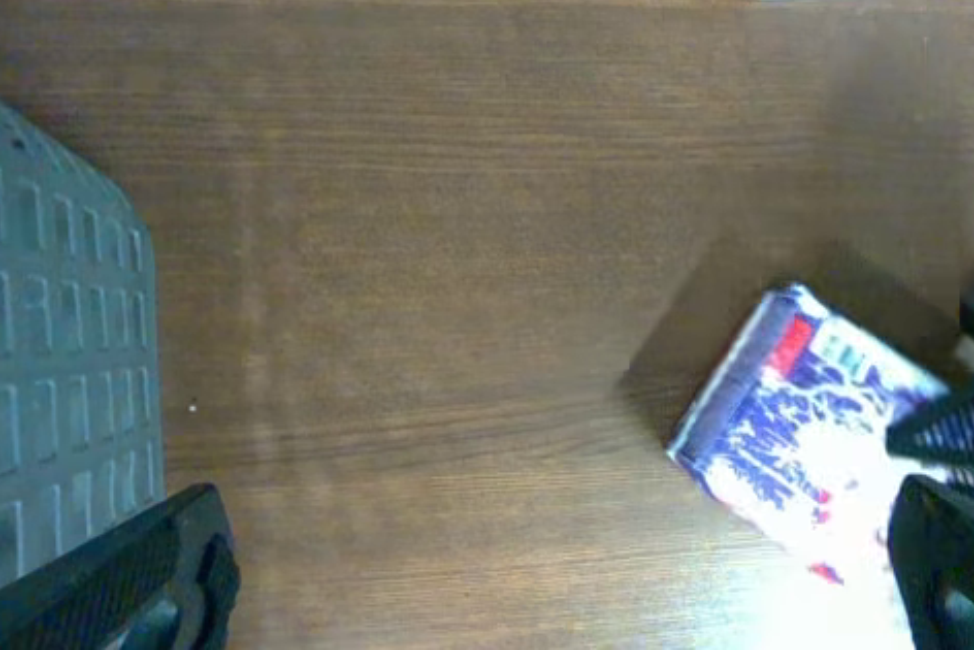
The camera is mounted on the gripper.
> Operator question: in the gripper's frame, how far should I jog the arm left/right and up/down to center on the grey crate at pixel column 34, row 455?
It's 7.2 in left and 3.3 in down.
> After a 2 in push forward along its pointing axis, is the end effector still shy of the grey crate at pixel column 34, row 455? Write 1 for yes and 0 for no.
1
